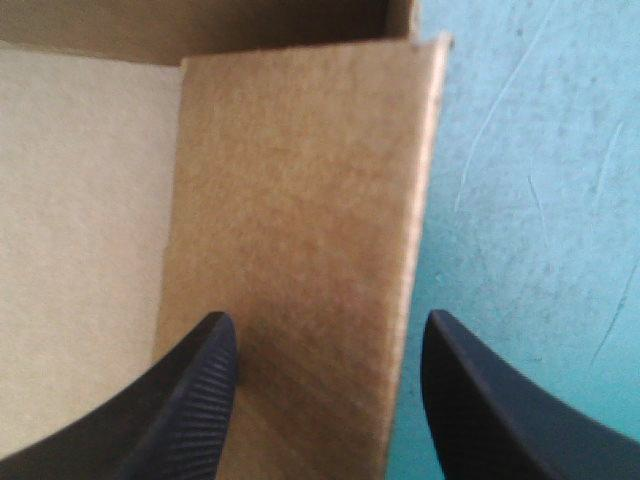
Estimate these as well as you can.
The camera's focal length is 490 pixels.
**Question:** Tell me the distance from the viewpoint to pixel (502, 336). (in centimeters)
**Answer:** 19.6cm

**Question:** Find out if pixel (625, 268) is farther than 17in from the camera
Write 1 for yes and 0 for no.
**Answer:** 0

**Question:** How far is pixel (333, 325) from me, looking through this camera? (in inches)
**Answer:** 4.0in

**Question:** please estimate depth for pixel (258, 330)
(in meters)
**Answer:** 0.128m

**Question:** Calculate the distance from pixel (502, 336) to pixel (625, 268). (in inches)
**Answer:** 2.0in

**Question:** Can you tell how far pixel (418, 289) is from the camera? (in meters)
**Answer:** 0.195m

